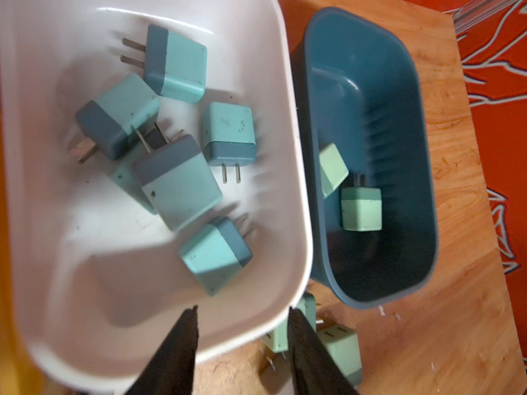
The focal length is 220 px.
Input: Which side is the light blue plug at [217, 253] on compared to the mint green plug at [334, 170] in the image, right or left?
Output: left
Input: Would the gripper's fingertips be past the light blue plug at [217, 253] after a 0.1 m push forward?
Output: yes
